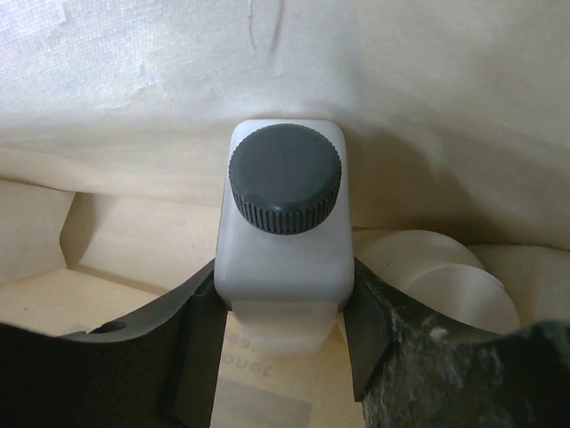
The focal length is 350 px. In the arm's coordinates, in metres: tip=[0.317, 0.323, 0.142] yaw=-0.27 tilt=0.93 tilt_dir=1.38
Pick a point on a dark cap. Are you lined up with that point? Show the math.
Dark cap: at (282, 223)
Where the gripper would land if it went straight down: (286, 261)
Gap right in the picture ≈ 0.005 m
Gap up in the picture ≈ 0.014 m
Picture right, in the arm's axes = (cos(yaw), sin(yaw)) = (cos(-0.27), sin(-0.27)) = (0.964, -0.267)
Picture up, in the arm's axes = (-sin(yaw), cos(yaw)) = (0.267, 0.964)
Move = gap right × picture right + gap up × picture up = 0.005 × (0.964, -0.267) + 0.014 × (0.267, 0.964) = (0.009, 0.012) m
Target = tip + move = (0.317, 0.323) + (0.009, 0.012) = (0.326, 0.335) m
Length of the move = √(0.009² + 0.012²) = 0.015 m
Lined up (within 0.02 m)? 0.015 < 0.02, so yes
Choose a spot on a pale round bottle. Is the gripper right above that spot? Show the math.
Pale round bottle: at (444, 285)
Where the gripper would land if it went straight down: (286, 261)
Gap right in the picture ≈ 0.059 m
Gap up in the picture ≈ -0.007 m
Picture right, in the arm's axes = (cos(yaw), sin(yaw)) = (cos(-0.27), sin(-0.27)) = (0.964, -0.267)
Picture up, in the arm's axes = (-sin(yaw), cos(yaw)) = (0.267, 0.964)
Move = gap right × picture right + gap up × picture up = 0.059 × (0.964, -0.267) + (-0.007) × (0.267, 0.964) = (0.055, -0.023) m
Target = tip + move = (0.317, 0.323) + (0.055, -0.023) = (0.372, 0.300) m
Length of the move = √(0.055² + (-0.023)²) = 0.060 m
Lined up (within 0.02 m)? 0.060 ≥ 0.02, so no
